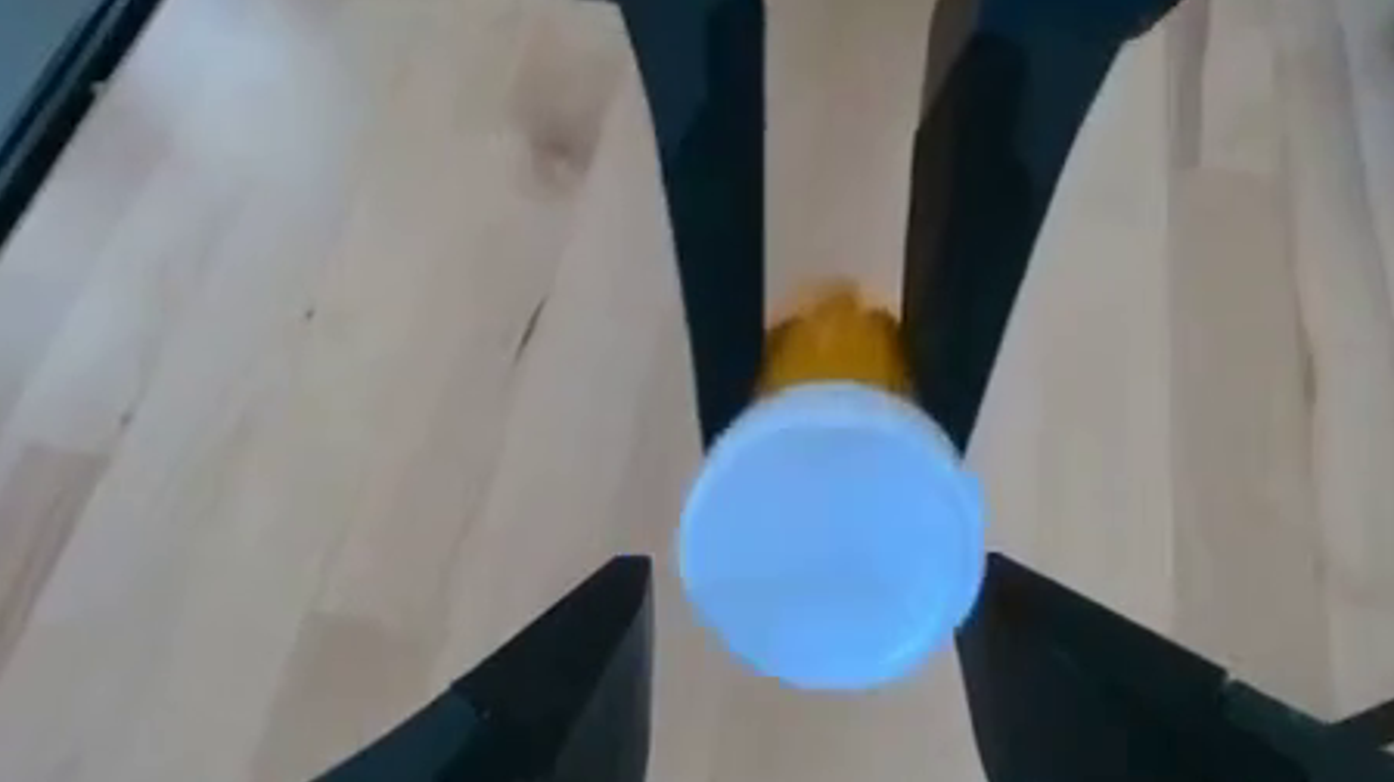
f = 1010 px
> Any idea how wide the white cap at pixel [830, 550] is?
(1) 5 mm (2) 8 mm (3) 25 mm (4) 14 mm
(3)
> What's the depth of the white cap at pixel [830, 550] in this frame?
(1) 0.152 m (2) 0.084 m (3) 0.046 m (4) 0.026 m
(2)
